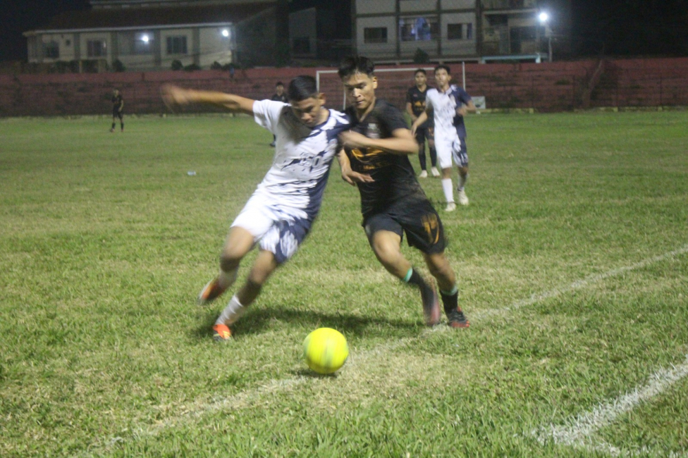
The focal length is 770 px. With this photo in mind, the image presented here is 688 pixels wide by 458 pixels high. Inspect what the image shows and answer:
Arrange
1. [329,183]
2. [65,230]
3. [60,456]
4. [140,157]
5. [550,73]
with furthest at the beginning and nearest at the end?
[550,73] → [140,157] → [329,183] → [65,230] → [60,456]

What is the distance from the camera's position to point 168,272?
23.4ft

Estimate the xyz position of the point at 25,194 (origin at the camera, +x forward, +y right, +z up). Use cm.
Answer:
(1295, -537, 59)

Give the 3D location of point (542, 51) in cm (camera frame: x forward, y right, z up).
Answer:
(5534, 1429, 1281)

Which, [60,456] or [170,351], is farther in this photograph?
[170,351]

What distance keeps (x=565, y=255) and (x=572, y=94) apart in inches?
1429

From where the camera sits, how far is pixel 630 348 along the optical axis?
465cm

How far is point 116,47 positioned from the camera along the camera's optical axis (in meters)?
63.0

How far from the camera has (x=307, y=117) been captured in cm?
486

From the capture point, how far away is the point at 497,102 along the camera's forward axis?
1678 inches

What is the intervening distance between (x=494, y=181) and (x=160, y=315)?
8.84 m

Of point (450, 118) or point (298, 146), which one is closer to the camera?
point (298, 146)

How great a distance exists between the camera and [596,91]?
4159 centimetres

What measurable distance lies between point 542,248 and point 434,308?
290 centimetres

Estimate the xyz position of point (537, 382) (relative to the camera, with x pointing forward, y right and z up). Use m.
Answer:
(4.14, 1.04, -0.83)

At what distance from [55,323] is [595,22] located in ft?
188

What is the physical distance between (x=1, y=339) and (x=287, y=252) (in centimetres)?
202

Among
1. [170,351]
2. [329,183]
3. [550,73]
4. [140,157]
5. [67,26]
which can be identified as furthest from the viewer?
[67,26]

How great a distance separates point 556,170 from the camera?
14.6 m

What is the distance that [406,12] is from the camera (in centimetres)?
5738

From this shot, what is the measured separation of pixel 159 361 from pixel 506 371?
2049mm

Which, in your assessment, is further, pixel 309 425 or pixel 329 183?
pixel 329 183

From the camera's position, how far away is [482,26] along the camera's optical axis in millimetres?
55875
